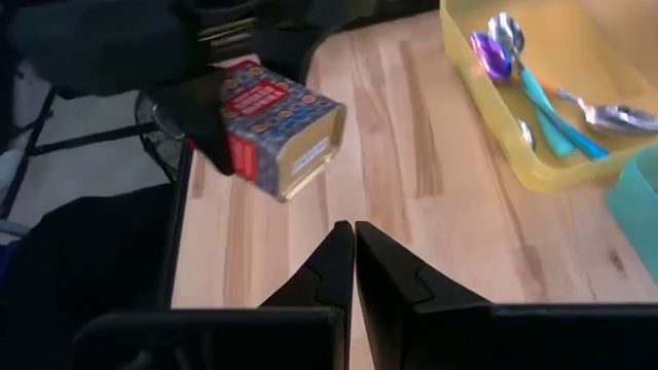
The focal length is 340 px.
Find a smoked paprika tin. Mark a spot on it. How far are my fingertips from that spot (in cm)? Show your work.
Where the fingertips would meet: pixel (359, 240), depth ≈ 10.9 cm
Smoked paprika tin: pixel (284, 121), depth ≈ 18.9 cm
Ahead = object depth - fingertip depth = 18.9 - 10.9 = 8.0 cm
Right of the fingertips ≈ -3.5 cm
Down from the fingertips ≈ -5.3 cm
Distance = √(ahead² + right² + down²) = √(8.0² + (-3.5)² + (-5.3)²) = 10.2 cm
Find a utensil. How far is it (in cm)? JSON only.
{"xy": [506, 32], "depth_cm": 39.7}
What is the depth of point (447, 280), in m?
0.070
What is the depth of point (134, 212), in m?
0.649
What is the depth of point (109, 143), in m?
1.740
